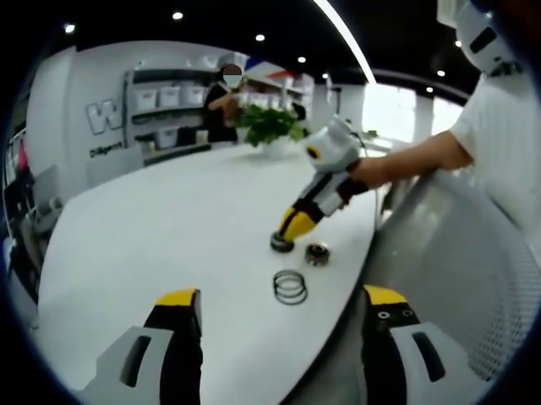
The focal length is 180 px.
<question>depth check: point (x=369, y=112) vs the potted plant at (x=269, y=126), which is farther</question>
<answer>point (x=369, y=112)</answer>
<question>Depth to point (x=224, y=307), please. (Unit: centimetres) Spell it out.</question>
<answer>twenty centimetres</answer>
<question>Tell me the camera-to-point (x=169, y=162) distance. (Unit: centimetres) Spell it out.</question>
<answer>ninety-six centimetres</answer>
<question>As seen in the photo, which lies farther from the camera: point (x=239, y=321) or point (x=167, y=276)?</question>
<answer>point (x=167, y=276)</answer>
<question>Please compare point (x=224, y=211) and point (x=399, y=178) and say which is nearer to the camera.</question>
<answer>point (x=399, y=178)</answer>
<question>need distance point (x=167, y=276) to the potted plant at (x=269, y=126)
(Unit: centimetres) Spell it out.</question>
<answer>eighty-one centimetres</answer>
